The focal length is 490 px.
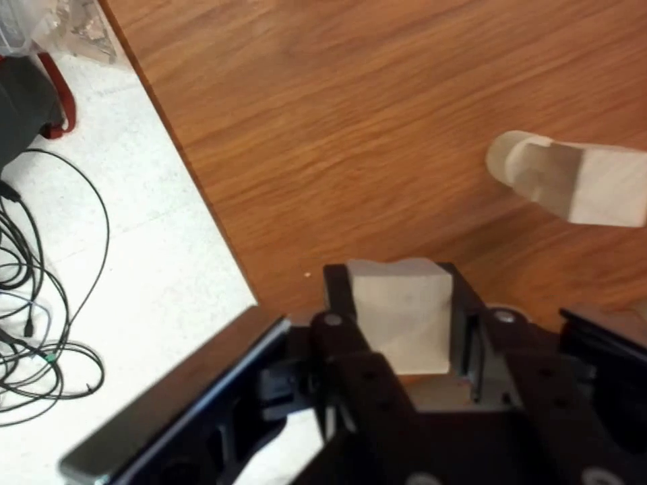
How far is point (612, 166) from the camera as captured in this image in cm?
19.1

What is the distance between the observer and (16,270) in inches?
41.90

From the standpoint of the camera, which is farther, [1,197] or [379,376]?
[1,197]

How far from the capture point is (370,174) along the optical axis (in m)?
0.284

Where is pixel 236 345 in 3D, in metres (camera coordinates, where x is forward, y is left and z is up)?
(0.112, 0.020, -0.024)

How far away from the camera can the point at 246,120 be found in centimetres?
27.3

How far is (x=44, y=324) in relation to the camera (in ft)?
3.618

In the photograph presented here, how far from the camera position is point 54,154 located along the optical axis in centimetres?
99.2

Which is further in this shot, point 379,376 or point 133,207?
point 133,207

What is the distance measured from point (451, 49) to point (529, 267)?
13.6 cm

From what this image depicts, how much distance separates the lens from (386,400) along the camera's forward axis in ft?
0.297

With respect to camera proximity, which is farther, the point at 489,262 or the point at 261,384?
the point at 489,262

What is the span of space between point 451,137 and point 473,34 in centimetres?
5.4

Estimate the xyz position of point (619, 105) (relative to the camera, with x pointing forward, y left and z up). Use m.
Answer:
(0.272, -0.160, 0.074)

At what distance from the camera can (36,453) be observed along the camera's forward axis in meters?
1.211

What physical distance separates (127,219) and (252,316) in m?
0.994

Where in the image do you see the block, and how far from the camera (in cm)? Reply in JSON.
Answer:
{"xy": [403, 316], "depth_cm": 15.2}

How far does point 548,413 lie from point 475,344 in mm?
47
